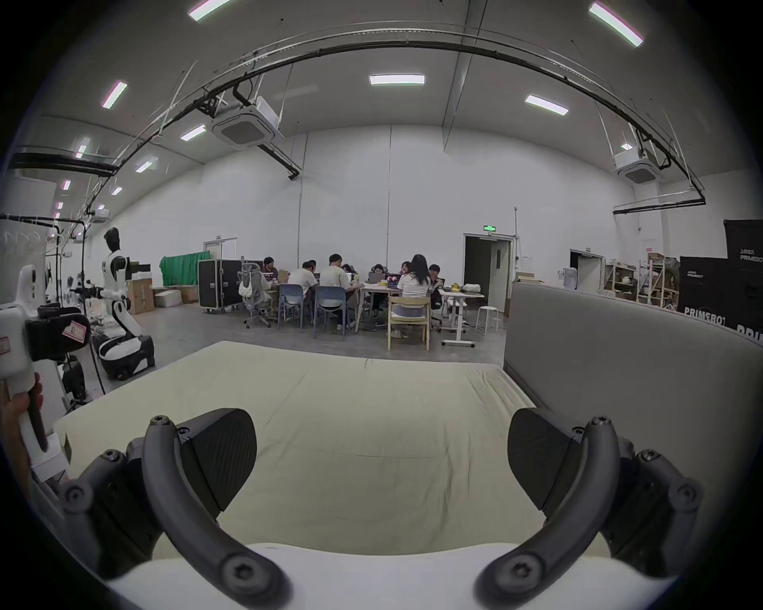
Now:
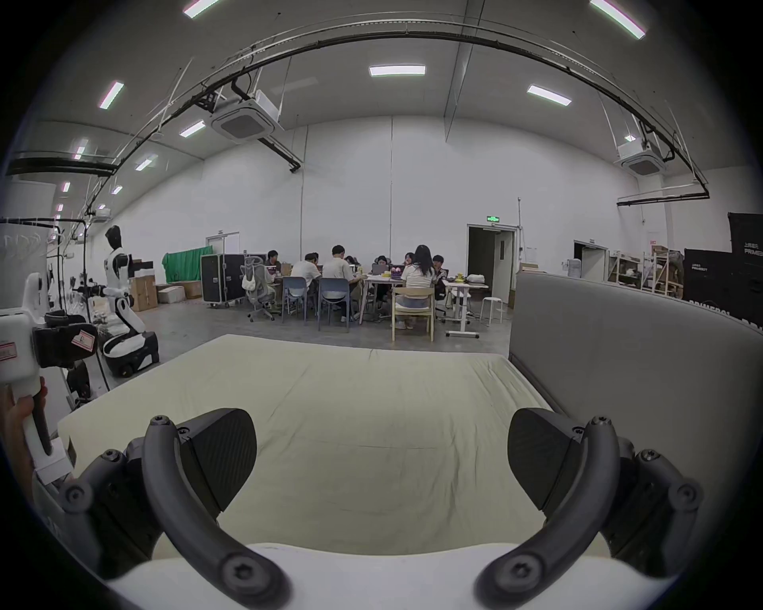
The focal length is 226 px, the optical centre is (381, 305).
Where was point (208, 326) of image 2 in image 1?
[204, 331]
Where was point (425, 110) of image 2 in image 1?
[424, 119]
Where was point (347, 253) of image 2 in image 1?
[344, 261]
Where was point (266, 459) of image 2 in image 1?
[263, 466]
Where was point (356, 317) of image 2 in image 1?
[352, 325]
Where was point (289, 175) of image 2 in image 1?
[287, 182]
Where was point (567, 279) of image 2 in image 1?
[563, 290]
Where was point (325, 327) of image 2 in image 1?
[321, 335]
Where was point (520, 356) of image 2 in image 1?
[515, 366]
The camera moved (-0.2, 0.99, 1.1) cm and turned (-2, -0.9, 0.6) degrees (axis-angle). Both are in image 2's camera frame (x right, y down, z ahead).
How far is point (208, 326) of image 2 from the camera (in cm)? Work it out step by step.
Same point in image 1: (204, 331)
Lens distortion: too large to triangulate
Depth by eye ≈ 323.4 cm
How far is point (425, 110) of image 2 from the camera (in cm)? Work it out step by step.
Same point in image 1: (424, 119)
Lens distortion: too large to triangulate
Depth by eye ≈ 476.4 cm
